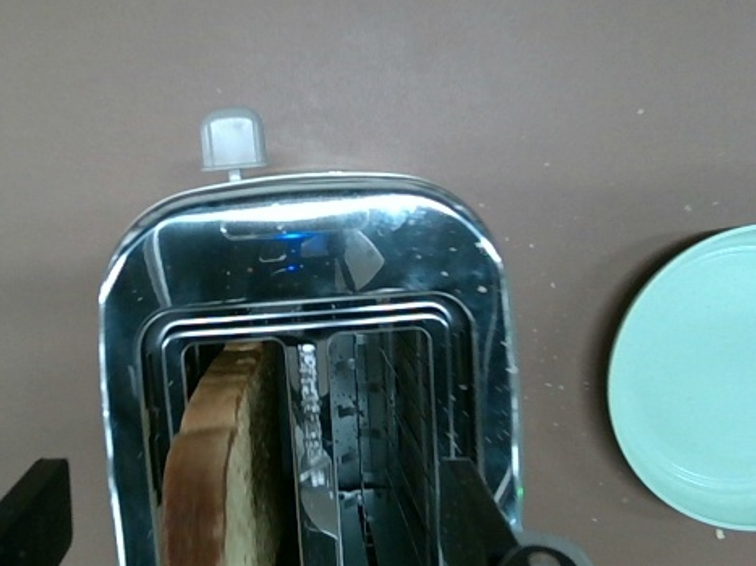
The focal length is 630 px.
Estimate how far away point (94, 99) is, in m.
0.40
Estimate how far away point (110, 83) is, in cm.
39.4
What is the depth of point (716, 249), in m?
0.39
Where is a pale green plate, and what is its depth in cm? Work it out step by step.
Location: (709, 356)
Edge pixels: (709, 238), (709, 523)
Span in pixels = 523 - 238 = 285 px
Physical span ~ 18.7 cm
Depth = focal length * physical span / span in pixels = 630 * 18.7 / 285 = 41.3 cm
